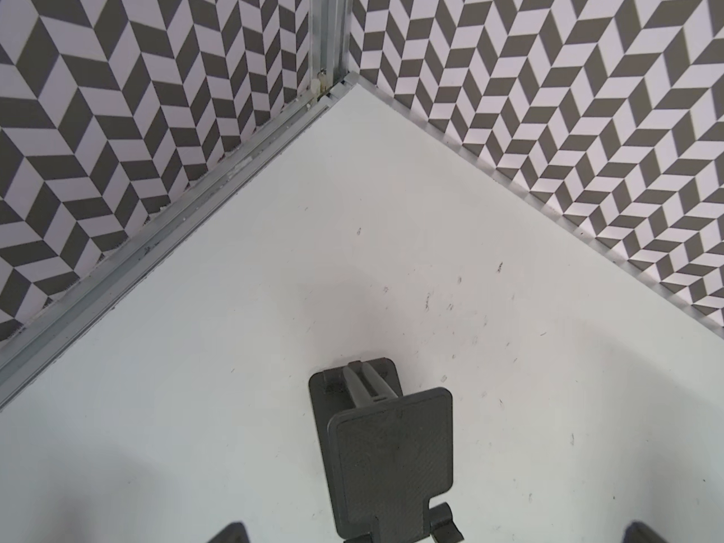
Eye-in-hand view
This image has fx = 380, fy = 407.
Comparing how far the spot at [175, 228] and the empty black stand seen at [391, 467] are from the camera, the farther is the spot at [175, 228].
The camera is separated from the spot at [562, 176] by 425 mm.
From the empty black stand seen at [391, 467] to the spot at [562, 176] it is 378 mm.
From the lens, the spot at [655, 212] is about 383 mm away.
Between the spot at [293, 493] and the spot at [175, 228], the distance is 243 mm.
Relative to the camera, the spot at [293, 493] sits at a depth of 265 mm.
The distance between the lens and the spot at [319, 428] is 284 mm.
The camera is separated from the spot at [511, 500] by 274 mm.
